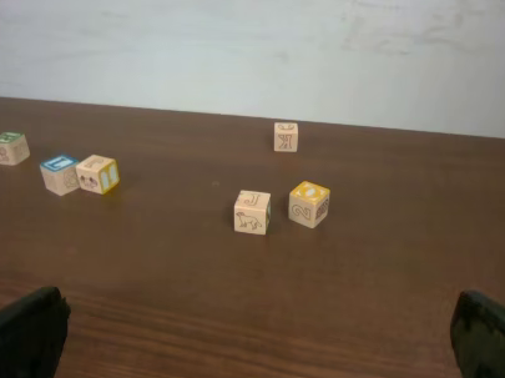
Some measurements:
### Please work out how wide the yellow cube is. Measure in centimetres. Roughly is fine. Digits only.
4

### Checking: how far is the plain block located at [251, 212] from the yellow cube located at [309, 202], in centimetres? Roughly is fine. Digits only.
6

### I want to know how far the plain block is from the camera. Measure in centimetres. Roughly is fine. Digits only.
38

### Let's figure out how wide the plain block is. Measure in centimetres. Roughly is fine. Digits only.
3

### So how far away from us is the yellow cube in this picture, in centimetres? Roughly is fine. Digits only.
39

